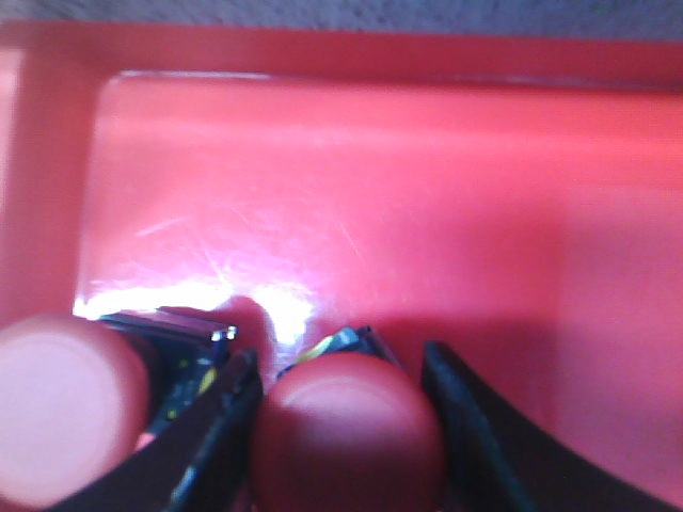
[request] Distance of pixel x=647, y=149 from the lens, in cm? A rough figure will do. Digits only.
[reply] 17
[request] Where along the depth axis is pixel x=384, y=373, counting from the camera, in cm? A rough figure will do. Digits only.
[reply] 9
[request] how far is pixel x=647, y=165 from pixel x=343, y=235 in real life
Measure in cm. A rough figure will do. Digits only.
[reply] 10
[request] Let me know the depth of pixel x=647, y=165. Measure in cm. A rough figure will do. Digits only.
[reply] 17
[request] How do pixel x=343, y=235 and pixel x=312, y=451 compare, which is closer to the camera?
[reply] pixel x=312, y=451
